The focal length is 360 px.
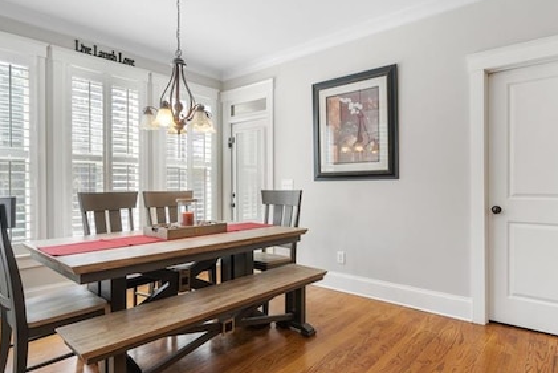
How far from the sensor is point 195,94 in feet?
15.1

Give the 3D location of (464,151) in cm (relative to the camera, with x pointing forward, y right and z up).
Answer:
(299, 150, 28)

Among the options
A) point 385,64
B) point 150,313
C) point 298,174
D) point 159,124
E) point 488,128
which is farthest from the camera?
point 298,174

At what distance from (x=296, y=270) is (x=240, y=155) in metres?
2.33

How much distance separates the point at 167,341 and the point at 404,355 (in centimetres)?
162

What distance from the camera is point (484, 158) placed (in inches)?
114

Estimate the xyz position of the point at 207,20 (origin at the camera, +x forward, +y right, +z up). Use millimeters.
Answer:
(3370, -692, 1583)

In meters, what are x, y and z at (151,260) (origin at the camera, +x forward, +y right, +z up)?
(1.90, -0.69, -0.40)

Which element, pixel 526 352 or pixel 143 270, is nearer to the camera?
pixel 143 270

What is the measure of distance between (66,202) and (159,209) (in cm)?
93

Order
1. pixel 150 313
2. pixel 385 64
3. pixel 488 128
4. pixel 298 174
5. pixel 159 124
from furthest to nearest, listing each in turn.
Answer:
pixel 298 174, pixel 385 64, pixel 488 128, pixel 159 124, pixel 150 313

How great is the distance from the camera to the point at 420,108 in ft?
10.6

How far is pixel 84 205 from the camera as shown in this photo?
8.96 ft

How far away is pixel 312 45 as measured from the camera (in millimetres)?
3926

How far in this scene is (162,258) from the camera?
194cm

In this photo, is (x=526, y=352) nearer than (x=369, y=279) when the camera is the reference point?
Yes

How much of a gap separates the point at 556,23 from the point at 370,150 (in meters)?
1.62

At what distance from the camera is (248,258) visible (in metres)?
2.78

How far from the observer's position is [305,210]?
4082 millimetres

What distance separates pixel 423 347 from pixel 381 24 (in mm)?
2766

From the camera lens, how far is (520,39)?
9.01ft

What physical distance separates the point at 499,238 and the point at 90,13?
157 inches

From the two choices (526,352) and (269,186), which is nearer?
(526,352)
